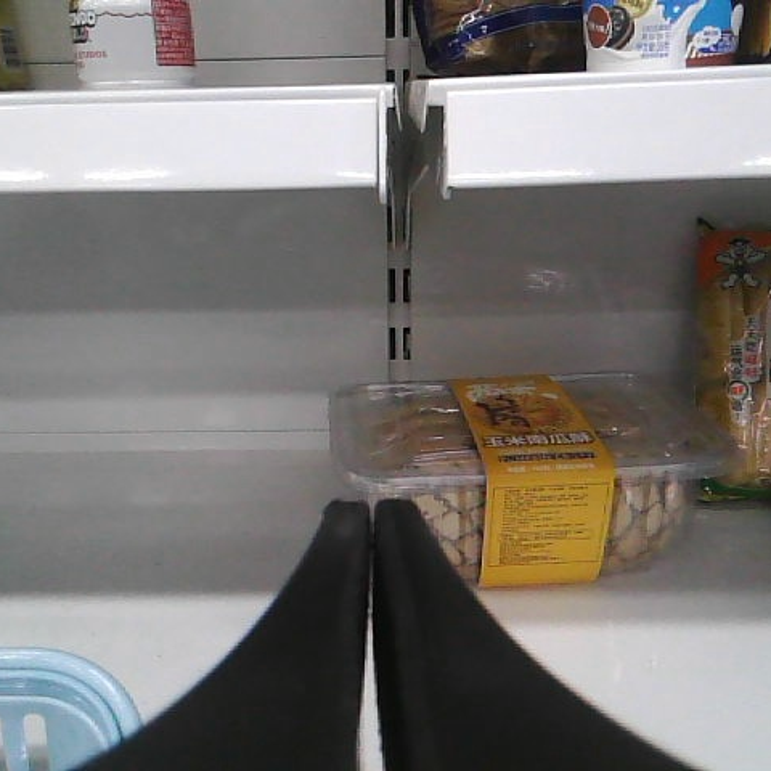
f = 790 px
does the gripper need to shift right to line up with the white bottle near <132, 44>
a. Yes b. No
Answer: b
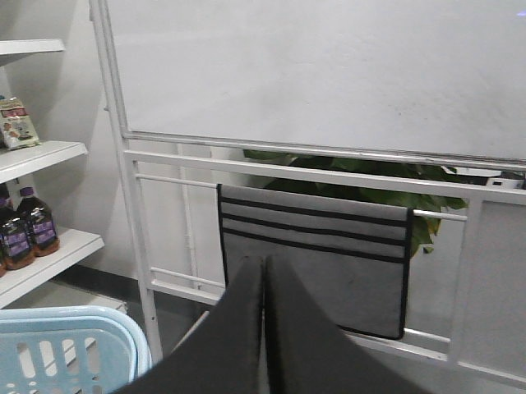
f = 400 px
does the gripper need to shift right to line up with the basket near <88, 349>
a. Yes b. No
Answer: b
